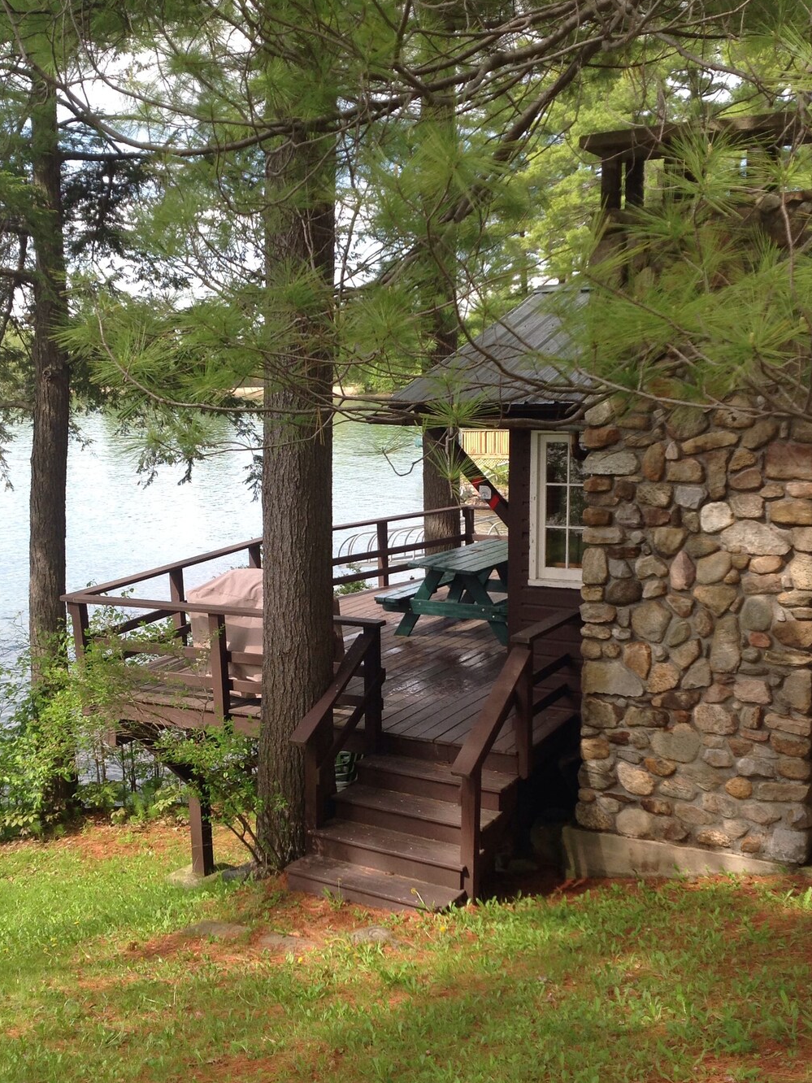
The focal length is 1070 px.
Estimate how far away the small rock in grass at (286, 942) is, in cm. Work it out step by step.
Edge pixels: (257, 939), (314, 947)
Physical size ≈ 32.8 cm
Size in the image = sqrt((314 - 257)^2 + (947 - 939)^2) = 58 px
Distance from the camera = focal length * physical size / size in the image = 1070 * 32.8 / 58 = 605.1 cm
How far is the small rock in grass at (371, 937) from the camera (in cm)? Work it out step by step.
Edge pixels: (348, 936), (396, 939)
Physical size ≈ 26.5 cm
Size in the image = sqrt((396 - 348)^2 + (939 - 936)^2) = 48 px
Distance from the camera = focal length * physical size / size in the image = 1070 * 26.5 / 48 = 590.7 cm
